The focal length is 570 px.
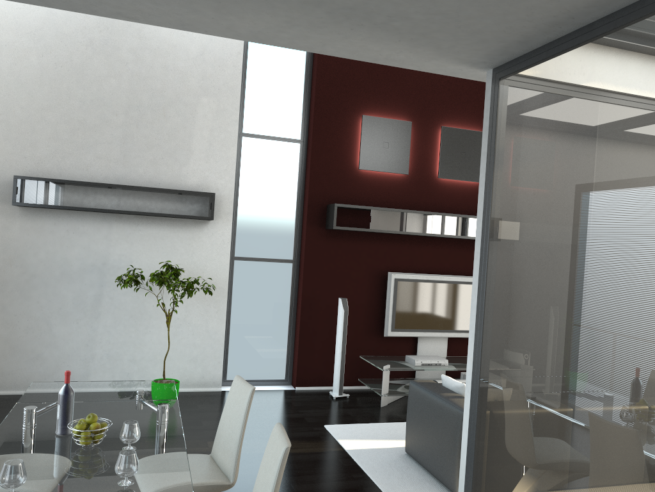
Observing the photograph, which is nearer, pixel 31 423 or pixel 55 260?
pixel 31 423

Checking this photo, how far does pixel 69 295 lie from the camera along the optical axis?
6.14m

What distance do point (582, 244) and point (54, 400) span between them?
10.2 feet

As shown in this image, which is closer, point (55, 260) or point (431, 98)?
point (55, 260)

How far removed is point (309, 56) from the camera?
7.08m

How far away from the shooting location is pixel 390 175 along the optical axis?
7.24m

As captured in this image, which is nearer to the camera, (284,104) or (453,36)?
(453,36)

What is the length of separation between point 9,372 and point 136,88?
3.34 m

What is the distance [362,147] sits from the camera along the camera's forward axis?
7.05 meters

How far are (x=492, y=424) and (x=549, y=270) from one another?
0.78m

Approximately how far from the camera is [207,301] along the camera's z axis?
6.59 meters

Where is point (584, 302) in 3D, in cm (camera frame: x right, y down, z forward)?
(94, 21, 207)

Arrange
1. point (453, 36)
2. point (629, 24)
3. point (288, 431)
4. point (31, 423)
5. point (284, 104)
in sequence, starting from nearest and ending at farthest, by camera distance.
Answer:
1. point (629, 24)
2. point (453, 36)
3. point (31, 423)
4. point (288, 431)
5. point (284, 104)

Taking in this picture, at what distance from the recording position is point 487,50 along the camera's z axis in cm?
248

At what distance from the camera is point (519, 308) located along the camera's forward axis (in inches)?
95.4

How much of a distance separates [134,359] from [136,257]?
115 centimetres

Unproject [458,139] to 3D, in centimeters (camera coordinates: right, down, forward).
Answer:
(173, -139, 746)

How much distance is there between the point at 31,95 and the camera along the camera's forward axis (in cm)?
598

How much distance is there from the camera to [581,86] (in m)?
2.15

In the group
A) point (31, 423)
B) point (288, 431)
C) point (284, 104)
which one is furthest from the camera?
point (284, 104)

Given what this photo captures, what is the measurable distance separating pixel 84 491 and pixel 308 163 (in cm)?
515

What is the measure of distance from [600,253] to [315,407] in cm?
472

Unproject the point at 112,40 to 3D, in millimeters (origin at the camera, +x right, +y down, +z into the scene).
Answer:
(-2347, -2249, 6204)
